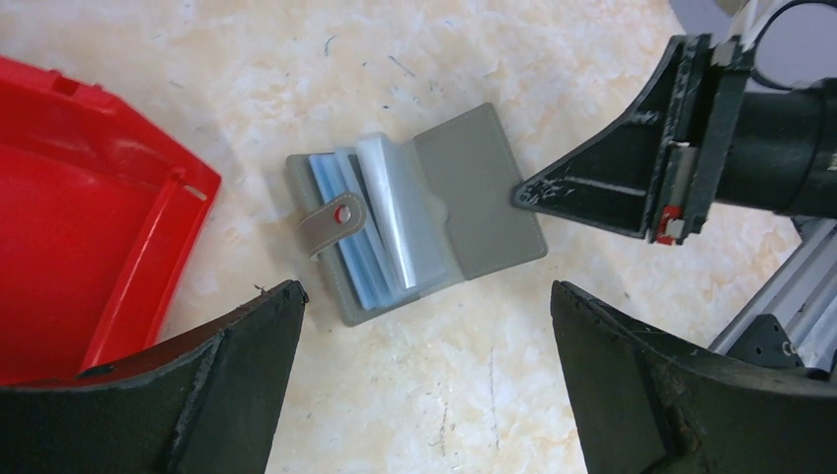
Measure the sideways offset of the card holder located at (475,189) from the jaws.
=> Right 0.033m
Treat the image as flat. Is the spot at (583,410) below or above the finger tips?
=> Below
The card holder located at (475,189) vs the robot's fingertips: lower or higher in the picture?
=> Higher
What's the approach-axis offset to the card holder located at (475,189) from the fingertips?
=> Approximately 0.127m
